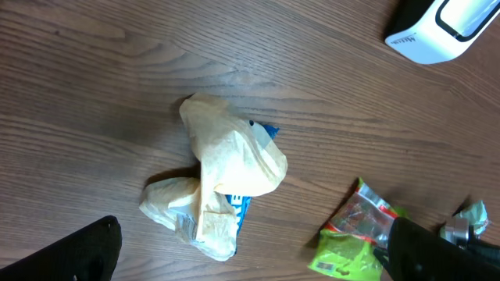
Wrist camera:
[request] Determine if the end effector, advanced 99mm along its pointing direction, would still be short of the printed code at (326, 266).
[reply] Yes
[request] how much do i slide the jaws over and up or down so they're lined up on the printed code at (326, 266)
Answer in a sentence.
[reply] Jog 124mm to the right and 289mm down.
